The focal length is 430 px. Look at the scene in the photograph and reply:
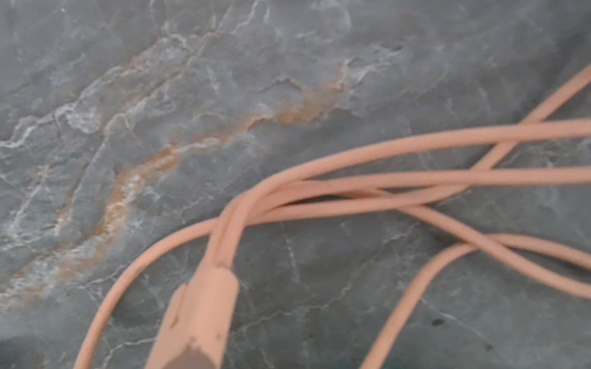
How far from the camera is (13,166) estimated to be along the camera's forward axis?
4.60 inches

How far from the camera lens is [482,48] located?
149mm

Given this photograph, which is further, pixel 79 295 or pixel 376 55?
pixel 376 55

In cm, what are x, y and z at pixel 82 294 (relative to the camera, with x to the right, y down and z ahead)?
(-6.2, 3.0, 11.4)

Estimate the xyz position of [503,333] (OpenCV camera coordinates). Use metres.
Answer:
(0.059, 0.042, 0.135)

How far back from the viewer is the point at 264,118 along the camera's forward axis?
5.24 inches

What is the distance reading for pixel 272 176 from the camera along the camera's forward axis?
118mm

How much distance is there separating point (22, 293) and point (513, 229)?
0.477 ft

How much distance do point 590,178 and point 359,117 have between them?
0.061 metres

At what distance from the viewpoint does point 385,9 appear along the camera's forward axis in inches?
5.72

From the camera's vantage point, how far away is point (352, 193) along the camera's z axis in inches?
5.14

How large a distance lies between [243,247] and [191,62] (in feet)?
0.178

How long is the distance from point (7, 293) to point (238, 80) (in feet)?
0.296

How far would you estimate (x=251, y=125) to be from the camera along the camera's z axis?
0.433 feet

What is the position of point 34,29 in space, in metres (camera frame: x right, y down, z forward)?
(-0.079, -0.044, 0.125)

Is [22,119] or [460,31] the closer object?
[22,119]

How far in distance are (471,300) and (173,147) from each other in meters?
0.097

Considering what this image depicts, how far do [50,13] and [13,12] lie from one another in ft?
0.037

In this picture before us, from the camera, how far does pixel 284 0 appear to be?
140 millimetres

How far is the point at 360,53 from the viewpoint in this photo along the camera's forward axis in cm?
14.2
